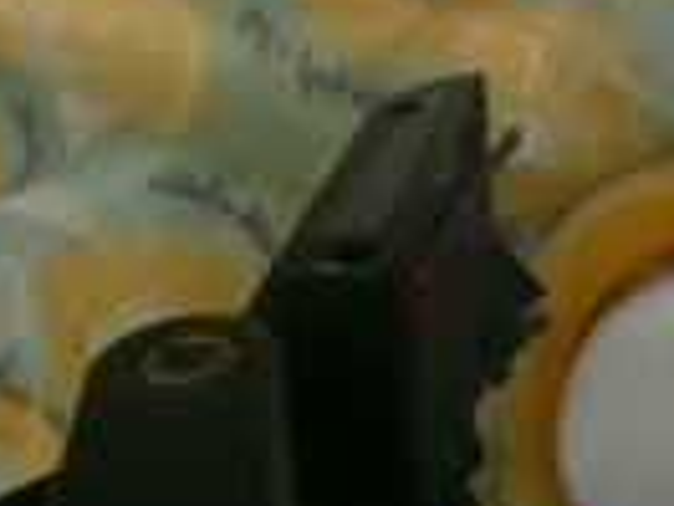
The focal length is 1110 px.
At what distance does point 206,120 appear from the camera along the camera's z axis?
20.9 cm

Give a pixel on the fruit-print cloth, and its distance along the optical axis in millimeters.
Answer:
[176,33], 201 millimeters

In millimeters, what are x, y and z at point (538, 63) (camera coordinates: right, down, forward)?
(35, -33, 194)

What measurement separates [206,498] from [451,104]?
50 millimetres

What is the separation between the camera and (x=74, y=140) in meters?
0.223

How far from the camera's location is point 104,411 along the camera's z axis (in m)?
0.073

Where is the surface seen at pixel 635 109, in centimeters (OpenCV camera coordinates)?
(5.1, -2.4, 18.4)

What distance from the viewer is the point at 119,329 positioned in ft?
0.752

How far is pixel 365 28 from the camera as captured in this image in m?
0.203

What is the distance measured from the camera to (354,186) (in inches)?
3.58

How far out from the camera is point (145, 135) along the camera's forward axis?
8.55 inches

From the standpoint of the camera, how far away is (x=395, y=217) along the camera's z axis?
8.5 centimetres
